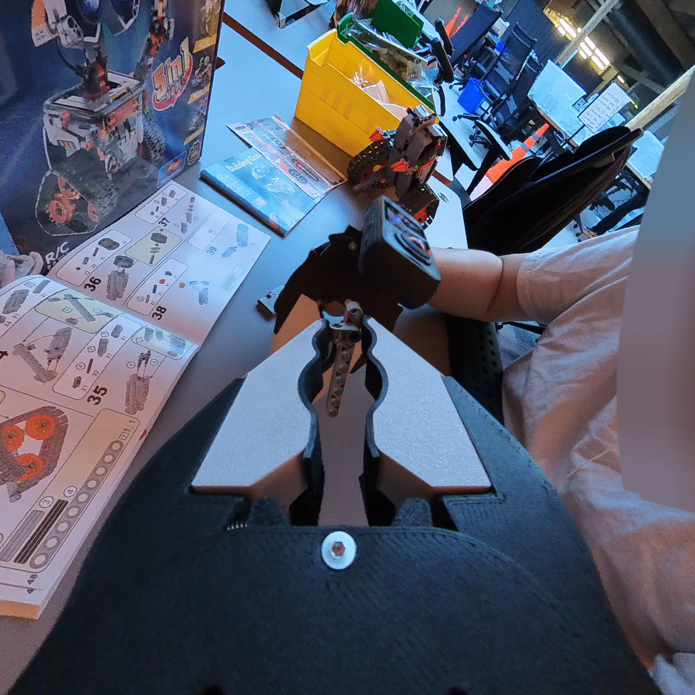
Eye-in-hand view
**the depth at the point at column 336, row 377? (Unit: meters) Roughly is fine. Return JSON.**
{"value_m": 0.15}

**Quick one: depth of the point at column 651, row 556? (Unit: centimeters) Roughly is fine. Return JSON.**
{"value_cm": 22}

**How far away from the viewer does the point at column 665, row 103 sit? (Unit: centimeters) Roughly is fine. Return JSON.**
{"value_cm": 418}

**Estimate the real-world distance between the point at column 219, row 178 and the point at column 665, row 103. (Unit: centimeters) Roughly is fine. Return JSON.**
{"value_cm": 691}

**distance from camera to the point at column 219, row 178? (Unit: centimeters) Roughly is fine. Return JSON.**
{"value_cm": 37}

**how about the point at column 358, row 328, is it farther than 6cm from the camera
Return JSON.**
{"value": true}

